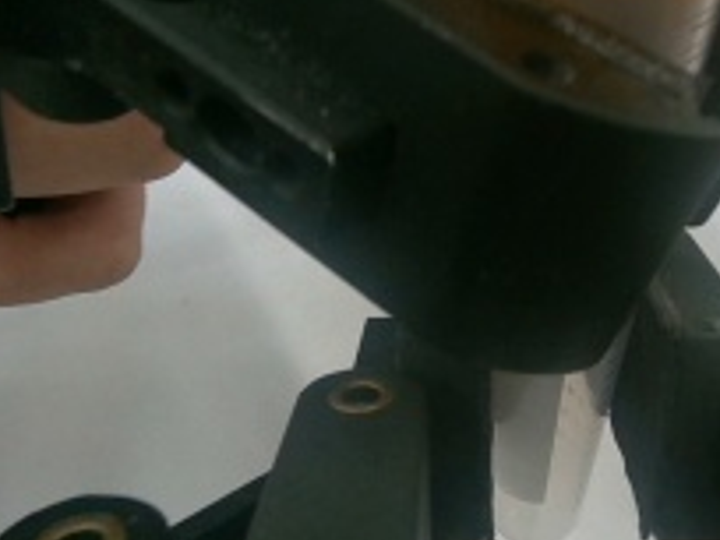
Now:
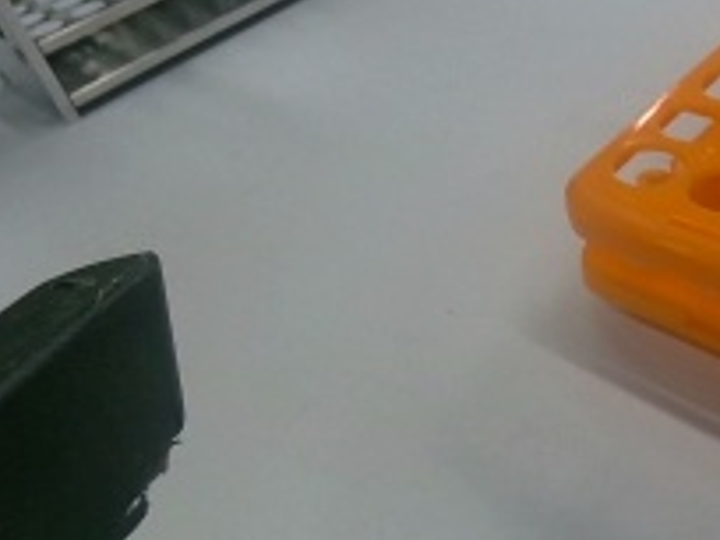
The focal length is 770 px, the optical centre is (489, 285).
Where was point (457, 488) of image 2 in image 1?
out of view
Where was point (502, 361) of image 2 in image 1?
out of view
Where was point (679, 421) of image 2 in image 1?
out of view
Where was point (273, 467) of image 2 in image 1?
out of view
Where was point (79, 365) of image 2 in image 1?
on the gripper
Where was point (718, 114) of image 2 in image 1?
out of view
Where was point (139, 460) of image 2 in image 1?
on the gripper
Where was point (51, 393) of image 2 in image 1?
on the gripper
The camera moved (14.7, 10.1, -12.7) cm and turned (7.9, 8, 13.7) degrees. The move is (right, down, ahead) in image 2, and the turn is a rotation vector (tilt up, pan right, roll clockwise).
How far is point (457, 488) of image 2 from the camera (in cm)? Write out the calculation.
Same point in image 1: out of view, so can't triangulate
Estimated depth ≈ 19.7 cm
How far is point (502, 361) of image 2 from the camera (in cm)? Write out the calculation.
Same point in image 1: out of view, so can't triangulate
Estimated depth ≈ 22.7 cm
